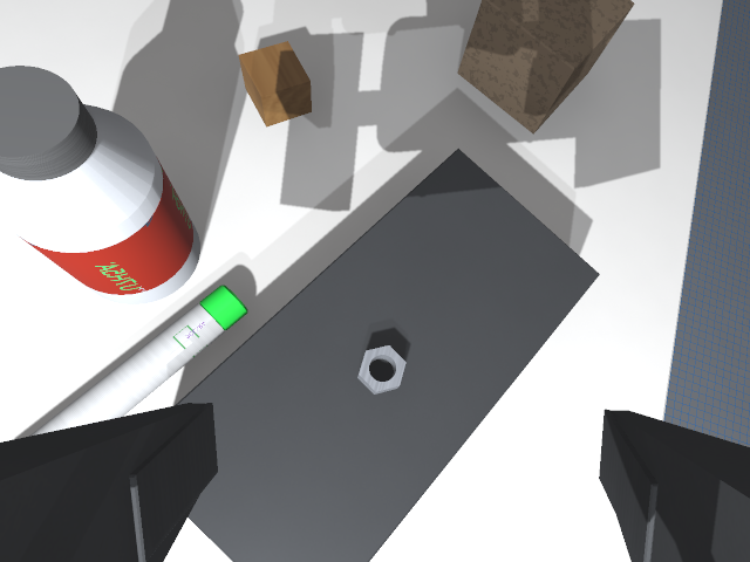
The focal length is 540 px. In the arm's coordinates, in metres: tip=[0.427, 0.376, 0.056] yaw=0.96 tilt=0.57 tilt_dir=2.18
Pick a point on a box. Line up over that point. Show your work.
Box: pixel (347, 440)
Going straight down, the gripper lands at: (377, 449)
Gap right in the image ≈ -0.012 m
Gap up in the image ≈ 0.003 m
Image right, in the arm's axes = (cos(yaw), sin(yaw)) = (cos(0.96), sin(0.96)) = (0.574, 0.819)
Image up, in the arm's axes = (-sin(yaw), cos(yaw)) = (-0.819, 0.574)
Move = gap right · image right + gap up · image up = -0.012 · (0.574, 0.819) + 0.003 · (-0.819, 0.574) = (-0.009, -0.008) m
Target = tip + move = (0.427, 0.376) + (-0.009, -0.008) = (0.418, 0.368) m
Distance to move = √((-0.009)² + (-0.008)²) = 0.012 m
Lined up before the move (within 0.02 m)? 0.012 < 0.02, so yes
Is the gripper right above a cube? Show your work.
Cube: pixel (277, 83)
Going straight down, the gripper lands at: (377, 449)
Gap right in the image ≈ -0.059 m
Gap up in the image ≈ 0.169 m
Image right, in the arm's axes = (cos(yaw), sin(yaw)) = (cos(0.96), sin(0.96)) = (0.574, 0.819)
Image up, in the arm's axes = (-sin(yaw), cos(yaw)) = (-0.819, 0.574)
Move = gap right · image right + gap up · image up = -0.059 · (0.574, 0.819) + 0.169 · (-0.819, 0.574) = (-0.172, 0.049) m
Target = tip + move = (0.427, 0.376) + (-0.172, 0.049) = (0.255, 0.425) m
Distance to move = √((-0.172)² + 0.049²) = 0.179 m
Lined up (within 0.02 m)? 0.179 ≥ 0.02, so no
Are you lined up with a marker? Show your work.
Marker: pixel (152, 363)
Going straight down, the gripper lands at: (377, 449)
Gap right in the image ≈ -0.091 m
Gap up in the image ≈ 0.031 m
Image right, in the arm's axes = (cos(yaw), sin(yaw)) = (cos(0.96), sin(0.96)) = (0.574, 0.819)
Image up, in the arm's axes = (-sin(yaw), cos(yaw)) = (-0.819, 0.574)
Move = gap right · image right + gap up · image up = -0.091 · (0.574, 0.819) + 0.031 · (-0.819, 0.574) = (-0.078, -0.057) m
Target = tip + move = (0.427, 0.376) + (-0.078, -0.057) = (0.349, 0.319) m
Distance to move = √((-0.078)² + (-0.057)²) = 0.097 m
Lined up (within 0.02 m)? 0.097 ≥ 0.02, so no
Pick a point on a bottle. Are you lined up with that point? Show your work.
Bottle: pixel (77, 185)
Going straight down, the gripper lands at: (377, 449)
Gap right in the image ≈ -0.100 m
Gap up in the image ≈ 0.073 m
Image right, in the arm's axes = (cos(yaw), sin(yaw)) = (cos(0.96), sin(0.96)) = (0.574, 0.819)
Image up, in the arm's axes = (-sin(yaw), cos(yaw)) = (-0.819, 0.574)
Move = gap right · image right + gap up · image up = -0.100 · (0.574, 0.819) + 0.073 · (-0.819, 0.574) = (-0.117, -0.040) m
Target = tip + move = (0.427, 0.376) + (-0.117, -0.040) = (0.310, 0.336) m
Distance to move = √((-0.117)² + (-0.040)²) = 0.124 m
Lined up (within 0.02 m)? 0.124 ≥ 0.02, so no
